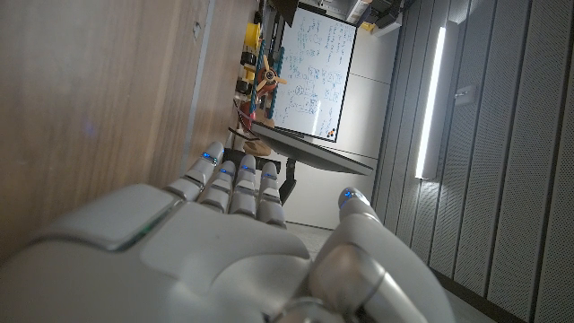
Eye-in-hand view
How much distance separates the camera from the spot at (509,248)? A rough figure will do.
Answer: 109 centimeters, roughly.
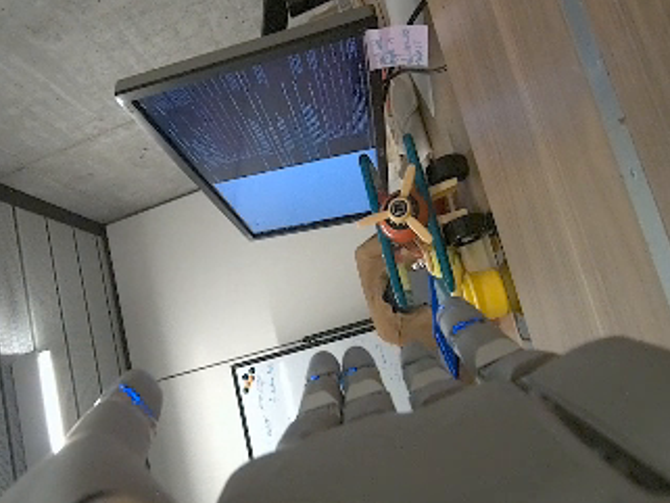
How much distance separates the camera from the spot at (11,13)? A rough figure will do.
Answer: 112 centimeters, roughly.
